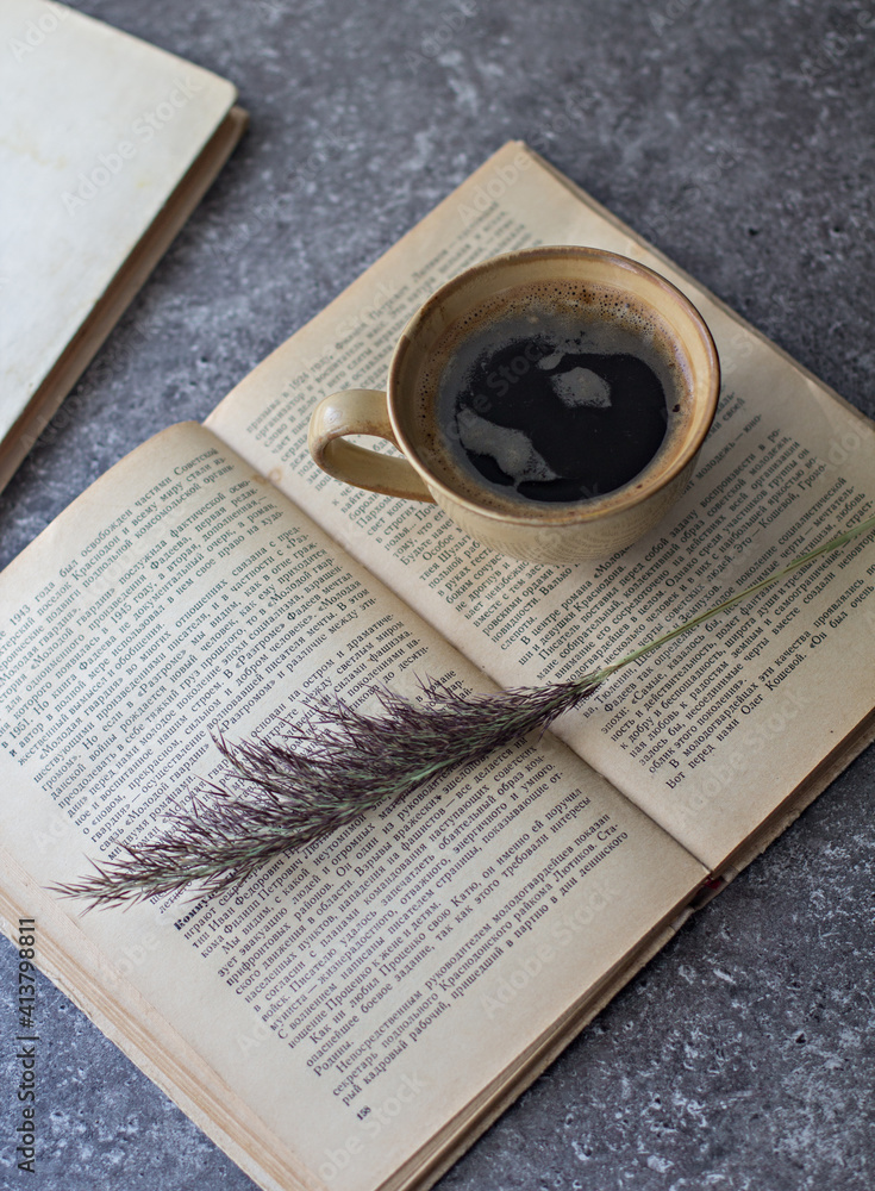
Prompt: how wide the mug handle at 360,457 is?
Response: 0.8 in

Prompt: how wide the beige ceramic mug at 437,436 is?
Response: 3.2 in

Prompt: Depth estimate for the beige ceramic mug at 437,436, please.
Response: 14.5 in

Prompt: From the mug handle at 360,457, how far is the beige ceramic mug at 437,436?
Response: 0.8 in

